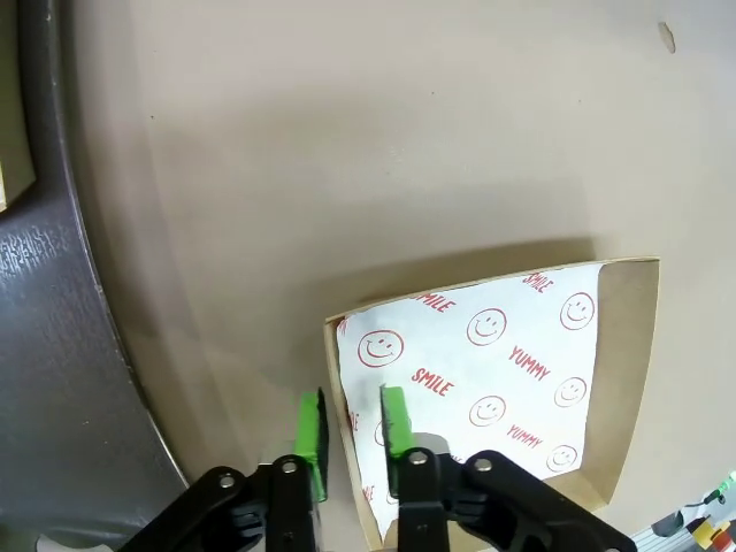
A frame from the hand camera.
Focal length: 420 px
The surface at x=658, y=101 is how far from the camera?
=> 5.9 inches
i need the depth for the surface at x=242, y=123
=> 5.5 inches
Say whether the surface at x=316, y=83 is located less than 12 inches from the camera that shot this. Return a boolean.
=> true
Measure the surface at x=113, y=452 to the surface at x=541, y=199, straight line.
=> 9.2 inches
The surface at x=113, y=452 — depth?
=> 6.9 inches
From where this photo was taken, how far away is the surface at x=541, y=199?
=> 6.2 inches
